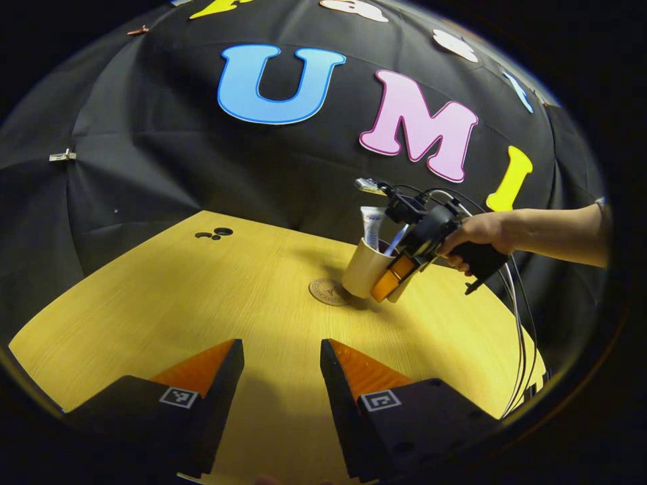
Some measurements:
Query: From the cup near (365, 269), how far is the yellow wooden desktop near (179, 310)?
Result: about 30.2 cm
Query: Find the distance between the cup near (365, 269) and the camera.
Result: about 35.3 cm
Query: What distance is the round brown coaster near (330, 292) from the camera at?
Result: about 42.3 cm
Query: How much further from the lens than pixel (189, 366) is pixel (286, 358)?
Result: about 15.3 cm
Query: Depth estimate for the yellow wooden desktop near (179, 310), please.
Result: about 24.7 cm
